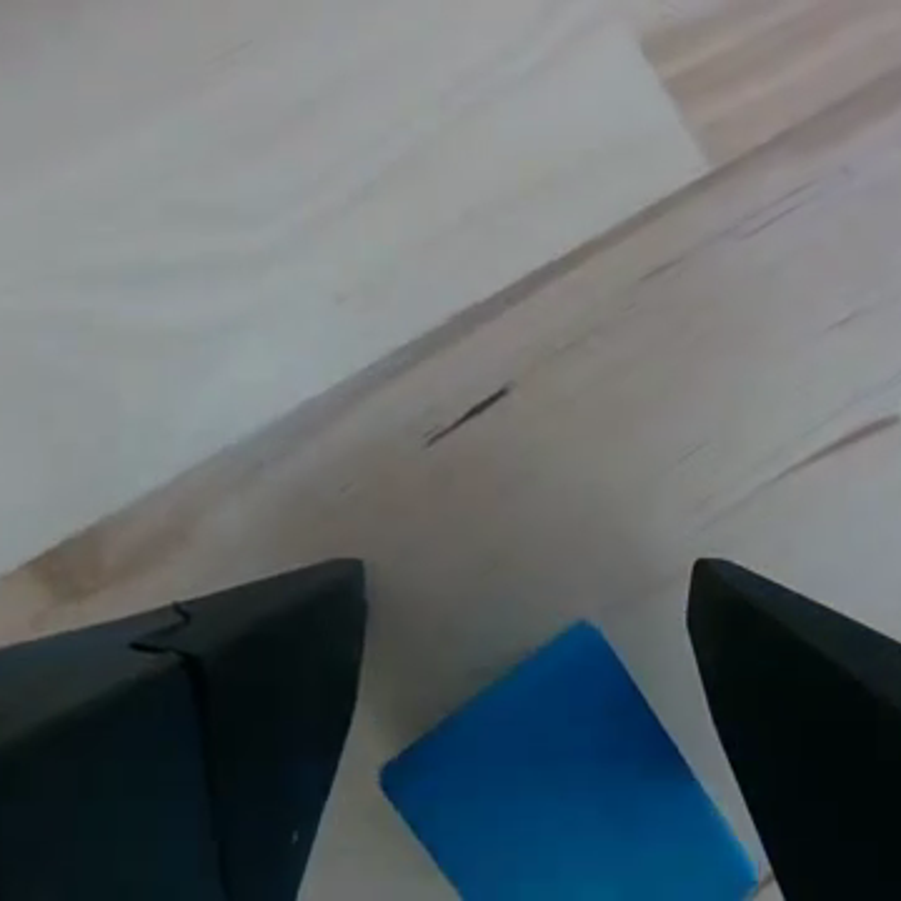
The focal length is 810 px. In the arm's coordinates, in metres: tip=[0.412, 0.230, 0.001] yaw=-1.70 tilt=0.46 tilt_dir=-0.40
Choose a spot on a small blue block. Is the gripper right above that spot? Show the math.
Small blue block: at (569, 767)
Spot straight below the gripper: (517, 599)
Offset right in the image: about 0.004 m
Offset up in the image: about -0.020 m
Image right, in the arm's axes = (cos(yaw), sin(yaw)) = (cos(-1.70), sin(-1.70)) = (-0.129, -0.992)
Image up, in the arm's axes = (-sin(yaw), cos(yaw)) = (0.992, -0.129)
Move = offset right * image right + offset up * image up = 0.004 * (-0.129, -0.992) + (-0.020) * (0.992, -0.129) = (-0.020, -0.001) m
Goal = tip + move = (0.412, 0.230) + (-0.020, -0.001) = (0.392, 0.229) m
Distance to move = sqrt((-0.020)^2 + (-0.001)^2) = 0.02002 m
Lined up (within 0.02 m)? 0.02002 >= 0.02, so no
